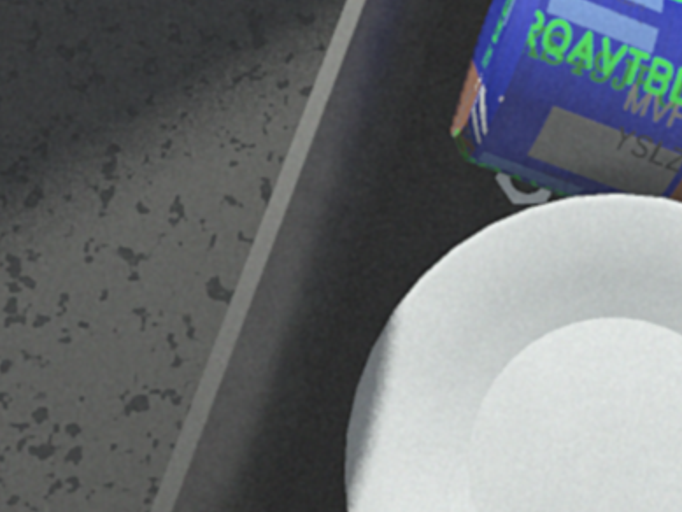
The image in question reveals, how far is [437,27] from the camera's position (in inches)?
23.57

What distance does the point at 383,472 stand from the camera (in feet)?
1.264

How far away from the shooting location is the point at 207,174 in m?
0.573

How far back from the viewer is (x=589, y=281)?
0.381m

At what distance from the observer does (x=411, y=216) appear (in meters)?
0.563

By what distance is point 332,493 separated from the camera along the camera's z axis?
517 mm

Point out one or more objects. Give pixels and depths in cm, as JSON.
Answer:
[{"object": "jar", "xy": [665, 99], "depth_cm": 36.2}, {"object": "plate", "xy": [621, 462], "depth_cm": 36.6}]

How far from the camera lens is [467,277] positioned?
390 mm
